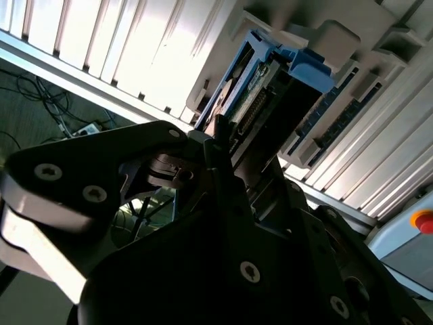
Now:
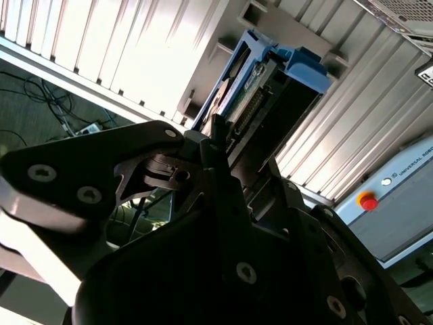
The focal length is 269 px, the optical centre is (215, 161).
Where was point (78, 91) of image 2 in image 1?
[59, 81]
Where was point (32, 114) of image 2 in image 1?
[26, 114]
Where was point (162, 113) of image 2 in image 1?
[167, 109]
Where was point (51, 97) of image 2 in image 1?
[46, 95]
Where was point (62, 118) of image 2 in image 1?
[59, 117]
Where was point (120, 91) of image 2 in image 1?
[113, 81]
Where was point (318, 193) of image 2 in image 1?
[359, 209]
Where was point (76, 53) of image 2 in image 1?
[54, 31]
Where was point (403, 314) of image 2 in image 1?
on the gripper
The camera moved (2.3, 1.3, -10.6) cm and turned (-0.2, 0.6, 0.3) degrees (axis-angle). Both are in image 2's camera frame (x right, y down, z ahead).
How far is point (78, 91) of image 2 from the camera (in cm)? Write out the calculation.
In image 1: (59, 81)
Lens distortion: small
With the camera's turn undone = (59, 81) rotated by (0.2, -0.6, -0.3) degrees = (55, 80)
Disparity in x = 55 − 78 = -23 px
Pixels from centre = 55 − 215 = -160 px
Depth = (focal length × move right − pixels from centre × move ahead) ÷ disparity = (269 × 2.3 − (-160) × (-10.6)) ÷ (-23) = (618.7 − 1696) ÷ (-23) = -1077.3 ÷ (-23) = 46.8 cm
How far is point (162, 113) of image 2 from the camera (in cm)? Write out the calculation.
In image 1: (167, 109)
Lens distortion: small
With the camera's turn undone = (167, 109) rotated by (0.2, -0.6, -0.3) degrees = (164, 108)
Disparity in y = 108 − 113 = -5 px, too small to triangulate
Depth by eye ≈ 48.8 cm
